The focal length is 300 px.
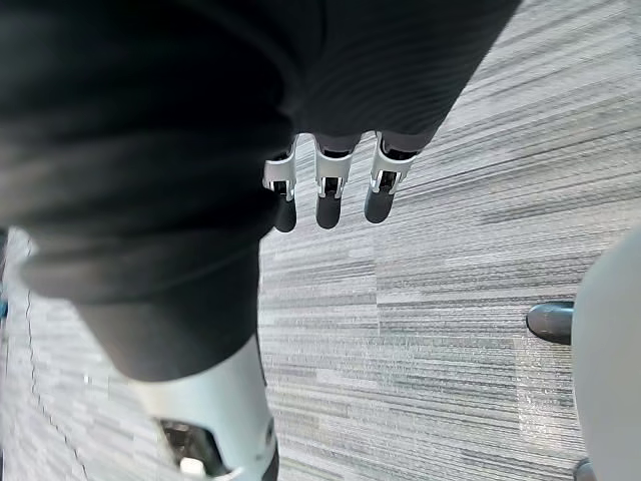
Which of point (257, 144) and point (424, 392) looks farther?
point (424, 392)

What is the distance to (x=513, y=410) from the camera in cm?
50.1

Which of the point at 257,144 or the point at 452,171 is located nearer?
the point at 257,144

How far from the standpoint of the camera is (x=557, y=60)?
0.50 metres

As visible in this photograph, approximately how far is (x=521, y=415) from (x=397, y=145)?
0.57 meters

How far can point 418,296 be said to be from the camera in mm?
611

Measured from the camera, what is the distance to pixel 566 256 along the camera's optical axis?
0.47 metres

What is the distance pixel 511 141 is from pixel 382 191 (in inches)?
20.00

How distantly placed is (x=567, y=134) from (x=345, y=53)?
60.5 centimetres

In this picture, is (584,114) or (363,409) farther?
(363,409)

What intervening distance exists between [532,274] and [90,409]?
2.06 metres

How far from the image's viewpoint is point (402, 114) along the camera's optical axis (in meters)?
0.09

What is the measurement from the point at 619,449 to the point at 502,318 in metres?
0.35

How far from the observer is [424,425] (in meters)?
0.58

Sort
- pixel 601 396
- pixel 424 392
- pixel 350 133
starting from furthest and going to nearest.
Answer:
1. pixel 424 392
2. pixel 601 396
3. pixel 350 133

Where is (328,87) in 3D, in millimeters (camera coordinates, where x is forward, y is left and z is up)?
(69, -4, 38)

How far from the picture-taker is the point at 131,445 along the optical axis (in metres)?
1.30

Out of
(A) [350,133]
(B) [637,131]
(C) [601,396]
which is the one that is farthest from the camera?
(B) [637,131]

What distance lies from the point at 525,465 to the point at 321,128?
2.118 ft

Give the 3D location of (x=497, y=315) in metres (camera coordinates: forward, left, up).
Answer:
(0.527, -0.320, -0.107)

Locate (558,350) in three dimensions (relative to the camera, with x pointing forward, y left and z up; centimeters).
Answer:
(47.6, -38.6, -15.2)

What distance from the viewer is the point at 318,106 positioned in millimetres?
75

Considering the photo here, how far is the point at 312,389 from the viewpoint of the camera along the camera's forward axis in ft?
2.46
